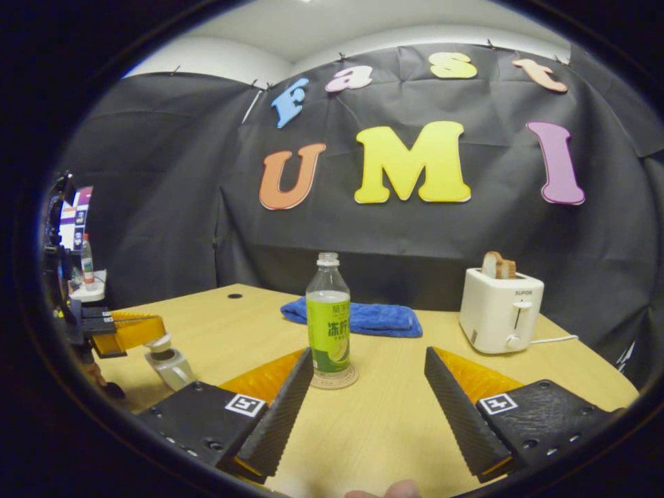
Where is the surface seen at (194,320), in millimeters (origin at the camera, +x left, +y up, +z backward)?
(388, -213, -499)

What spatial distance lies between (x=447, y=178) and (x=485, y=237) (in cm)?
21.7

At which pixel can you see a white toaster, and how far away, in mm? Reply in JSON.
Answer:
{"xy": [499, 318], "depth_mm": 279}

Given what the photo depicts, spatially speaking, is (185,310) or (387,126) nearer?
(185,310)

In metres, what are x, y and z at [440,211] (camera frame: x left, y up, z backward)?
(-0.293, 0.117, -0.544)

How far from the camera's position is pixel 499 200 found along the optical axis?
44.6 centimetres

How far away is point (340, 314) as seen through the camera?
27.6 cm

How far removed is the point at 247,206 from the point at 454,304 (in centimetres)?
96.4

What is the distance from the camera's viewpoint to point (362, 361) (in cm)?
34.8

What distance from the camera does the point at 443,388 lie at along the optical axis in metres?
0.083

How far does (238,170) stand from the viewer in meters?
1.091

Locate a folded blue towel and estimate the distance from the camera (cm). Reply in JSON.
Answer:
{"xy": [368, 318], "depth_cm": 49.8}

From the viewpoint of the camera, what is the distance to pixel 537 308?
0.806 feet

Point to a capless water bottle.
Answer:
(329,325)

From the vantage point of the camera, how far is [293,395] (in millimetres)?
91

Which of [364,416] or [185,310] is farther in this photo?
[185,310]

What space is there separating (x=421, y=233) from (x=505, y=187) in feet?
0.935

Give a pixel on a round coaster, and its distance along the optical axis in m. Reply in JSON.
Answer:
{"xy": [335, 379], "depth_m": 0.285}

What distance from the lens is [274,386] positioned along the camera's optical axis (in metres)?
0.089

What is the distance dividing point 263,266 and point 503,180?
910 millimetres

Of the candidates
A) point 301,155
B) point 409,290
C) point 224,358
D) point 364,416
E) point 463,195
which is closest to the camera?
point 364,416

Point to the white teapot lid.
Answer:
(160, 342)
